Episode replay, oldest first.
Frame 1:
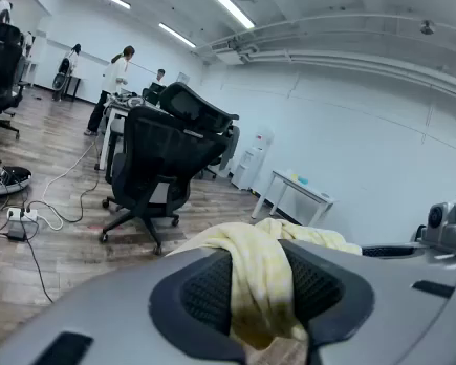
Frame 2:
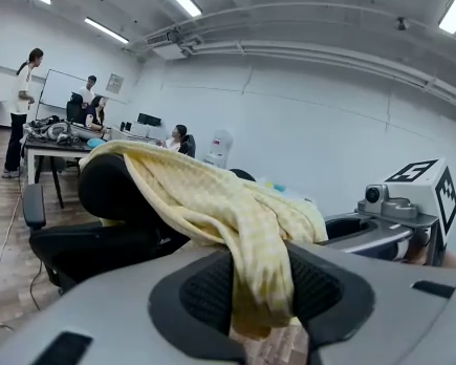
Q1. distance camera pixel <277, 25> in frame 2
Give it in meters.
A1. 2.0 m.

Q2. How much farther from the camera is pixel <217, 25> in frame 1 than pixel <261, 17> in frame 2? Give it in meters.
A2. 1.2 m.

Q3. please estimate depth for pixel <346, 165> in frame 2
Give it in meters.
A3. 1.9 m.

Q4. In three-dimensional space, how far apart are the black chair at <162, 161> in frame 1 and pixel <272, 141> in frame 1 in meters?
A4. 2.6 m.

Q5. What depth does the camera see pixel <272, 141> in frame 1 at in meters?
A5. 2.9 m.

